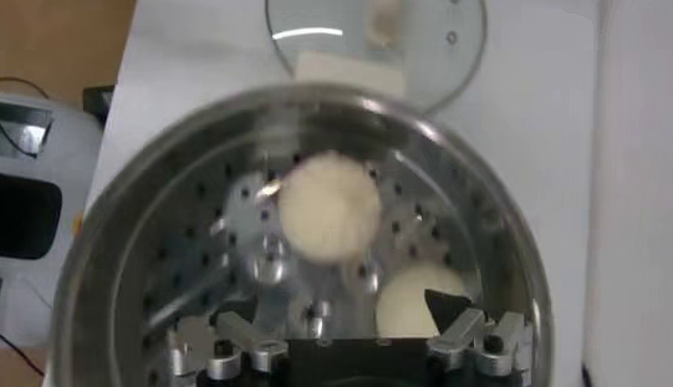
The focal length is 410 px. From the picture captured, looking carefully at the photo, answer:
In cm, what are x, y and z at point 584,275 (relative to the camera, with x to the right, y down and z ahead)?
(30.4, 10.1, 50.5)

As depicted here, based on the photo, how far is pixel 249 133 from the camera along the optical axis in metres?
0.297

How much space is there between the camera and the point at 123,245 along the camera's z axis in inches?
11.21

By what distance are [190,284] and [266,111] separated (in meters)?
0.139

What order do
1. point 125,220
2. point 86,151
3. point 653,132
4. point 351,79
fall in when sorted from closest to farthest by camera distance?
point 125,220 → point 351,79 → point 653,132 → point 86,151

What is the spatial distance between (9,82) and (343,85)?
1.298 meters

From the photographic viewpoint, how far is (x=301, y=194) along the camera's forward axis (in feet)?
0.917

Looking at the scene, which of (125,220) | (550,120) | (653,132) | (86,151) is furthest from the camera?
(86,151)

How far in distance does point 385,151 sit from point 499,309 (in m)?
0.144

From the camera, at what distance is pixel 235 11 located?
1.657ft

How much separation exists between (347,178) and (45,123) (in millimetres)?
974

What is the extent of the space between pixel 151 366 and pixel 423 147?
0.249 metres

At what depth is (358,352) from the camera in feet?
0.514

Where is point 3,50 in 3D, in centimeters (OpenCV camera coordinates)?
(-95.6, -41.0, 115.0)

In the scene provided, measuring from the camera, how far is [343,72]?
298 millimetres

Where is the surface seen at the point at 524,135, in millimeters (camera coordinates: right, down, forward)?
(238, -74, 528)

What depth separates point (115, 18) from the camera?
1.208m

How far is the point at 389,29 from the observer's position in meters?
0.483

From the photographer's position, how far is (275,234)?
0.312m

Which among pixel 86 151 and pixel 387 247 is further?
pixel 86 151

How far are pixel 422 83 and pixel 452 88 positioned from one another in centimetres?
3.8

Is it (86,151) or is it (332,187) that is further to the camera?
(86,151)
